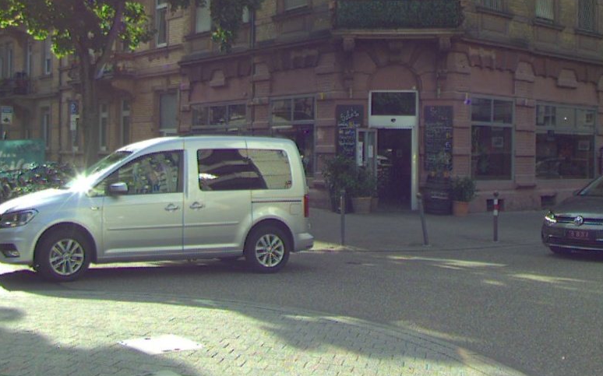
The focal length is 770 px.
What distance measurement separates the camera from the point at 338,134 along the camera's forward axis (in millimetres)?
20426

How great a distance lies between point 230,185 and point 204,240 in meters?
0.77

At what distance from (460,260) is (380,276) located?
6.66 ft

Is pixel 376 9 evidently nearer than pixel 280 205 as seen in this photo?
No

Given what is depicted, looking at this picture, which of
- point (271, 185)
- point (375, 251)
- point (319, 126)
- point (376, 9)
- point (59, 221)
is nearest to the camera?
point (59, 221)

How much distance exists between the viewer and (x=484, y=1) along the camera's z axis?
21.2 metres

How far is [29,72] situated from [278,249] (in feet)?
96.8

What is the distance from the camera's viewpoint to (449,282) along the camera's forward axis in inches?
359

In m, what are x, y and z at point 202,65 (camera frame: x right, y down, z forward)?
(-3.35, -3.94, 25.32)

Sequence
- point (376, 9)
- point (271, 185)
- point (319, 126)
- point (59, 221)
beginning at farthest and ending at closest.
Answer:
point (319, 126)
point (376, 9)
point (271, 185)
point (59, 221)

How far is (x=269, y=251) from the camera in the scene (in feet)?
33.9

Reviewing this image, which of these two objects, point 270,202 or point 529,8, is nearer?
point 270,202

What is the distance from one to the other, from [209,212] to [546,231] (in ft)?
19.4

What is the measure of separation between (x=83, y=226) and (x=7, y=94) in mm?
31135

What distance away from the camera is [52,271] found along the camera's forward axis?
925 centimetres

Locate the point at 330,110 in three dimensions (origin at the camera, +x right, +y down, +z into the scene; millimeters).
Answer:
(746, -2013, 20467)

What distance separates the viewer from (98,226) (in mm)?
9468

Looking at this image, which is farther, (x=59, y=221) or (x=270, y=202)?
(x=270, y=202)

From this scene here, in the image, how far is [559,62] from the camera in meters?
23.9

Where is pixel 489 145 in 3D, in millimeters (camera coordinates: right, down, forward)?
(5415, -1189, 22583)

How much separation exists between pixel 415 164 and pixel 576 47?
25.5 feet

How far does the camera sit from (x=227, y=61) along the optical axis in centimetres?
2416

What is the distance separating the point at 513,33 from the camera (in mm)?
22077
